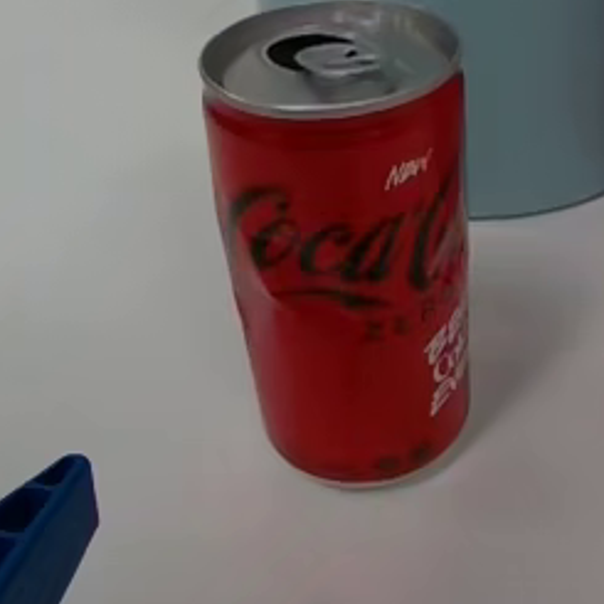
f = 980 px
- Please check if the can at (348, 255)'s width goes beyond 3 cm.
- yes
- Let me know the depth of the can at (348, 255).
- Approximately 18.8 cm.
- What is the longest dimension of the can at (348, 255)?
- About 10.9 cm.
